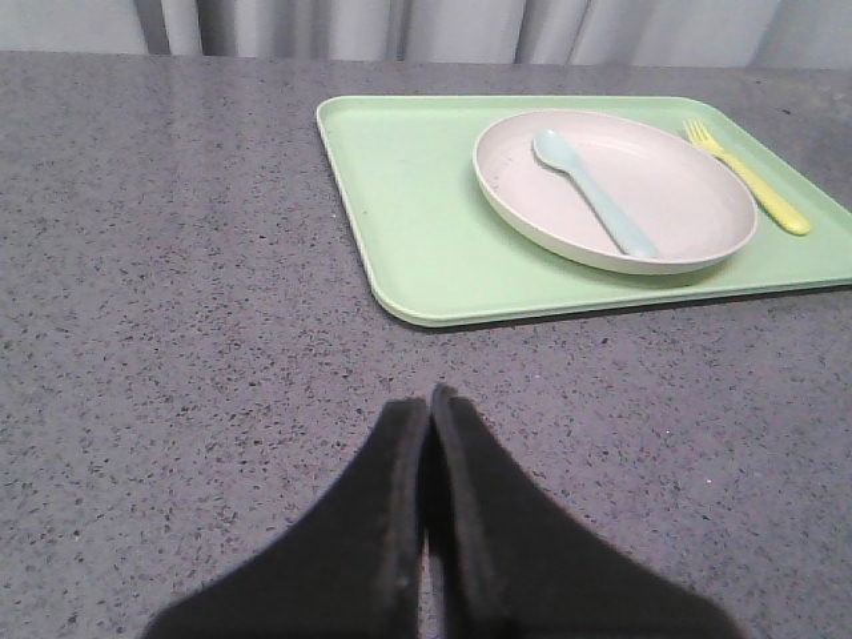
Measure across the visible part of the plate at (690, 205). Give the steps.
Physical size ≈ 19.1 cm
Edge pixels: (474, 158), (755, 228)
Size in pixels = √((755 - 474)² + (228 - 158)²) = 290 px
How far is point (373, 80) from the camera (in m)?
0.596
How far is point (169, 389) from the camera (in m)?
0.306
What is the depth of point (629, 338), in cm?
37.4
